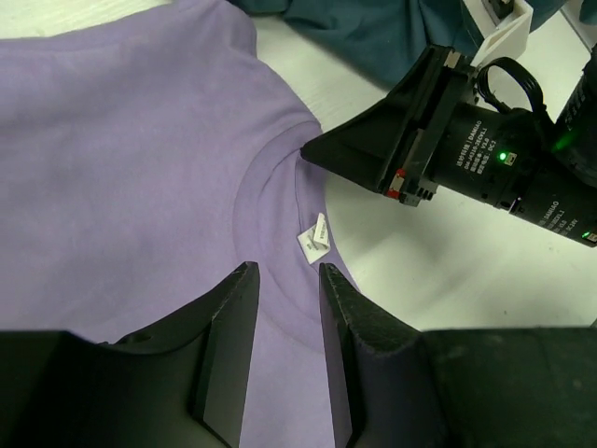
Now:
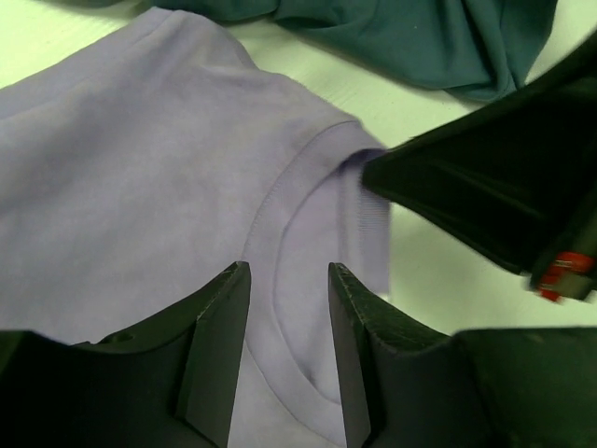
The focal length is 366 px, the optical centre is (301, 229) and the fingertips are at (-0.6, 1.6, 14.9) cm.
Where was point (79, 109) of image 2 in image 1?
[131, 55]
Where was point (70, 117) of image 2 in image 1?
[121, 60]
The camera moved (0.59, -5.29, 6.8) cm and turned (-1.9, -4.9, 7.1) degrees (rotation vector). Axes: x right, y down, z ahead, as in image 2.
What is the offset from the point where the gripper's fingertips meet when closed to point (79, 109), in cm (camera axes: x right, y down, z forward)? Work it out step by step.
Match in image 1: (131, 55)
Lens distortion: small
With the camera's turn undone = (131, 55) rotated by (1.9, 4.9, -7.1) degrees = (145, 67)
Parallax in x = 145 − 79 = 66 px
Pixels from centre = 145 − 301 = -156 px
Depth = (focal length × move right − pixels from centre × move ahead) ÷ parallax = (366 × 0.59 − (-156) × 6.8) ÷ 66 = (215.94 − (-1060.8)) ÷ 66 = 1276.74 ÷ 66 = 19.3 cm
Right of the camera = (x − centre x) × depth ÷ focal length = (79 − 301) × 19.3 ÷ 366 = -11.7 cm
Down from the camera = (y − centre y) × depth ÷ focal length = (109 − 229) × 19.3 ÷ 366 = -6.3 cm
From the fingertips = (right, down, depth) − fingertips = (-11.7, -6.3, 19.3) − (-0.6, 1.6, 14.9) = (-11.1, -7.9, 4.4) cm
If I closed now, would that point be between the fingertips? no
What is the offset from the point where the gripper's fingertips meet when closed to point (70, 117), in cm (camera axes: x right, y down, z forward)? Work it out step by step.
Match in image 1: (121, 60)
Lens distortion: small
With the camera's turn undone = (121, 60) rotated by (1.9, 4.9, -7.1) degrees = (137, 73)
Parallax in x = 137 − 70 = 67 px
Pixels from centre = 137 − 301 = -164 px
Depth = (focal length × move right − pixels from centre × move ahead) ÷ parallax = (366 × 0.59 − (-164) × 6.8) ÷ 67 = (215.94 − (-1115.2)) ÷ 67 = 1331.14 ÷ 67 = 19.9 cm
Right of the camera ≈ -12.7 cm
Down from the camera ≈ -6.2 cm
From the fingertips = (right, down, depth) − fingertips = (-12.7, -6.2, 19.9) − (-0.6, 1.6, 14.9) = (-12.1, -7.8, 5.0) cm
If I closed now, would that point be between the fingertips? no
